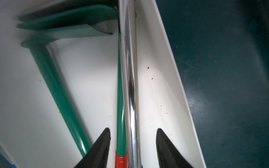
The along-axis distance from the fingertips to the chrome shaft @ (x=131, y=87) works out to 4 centimetres.
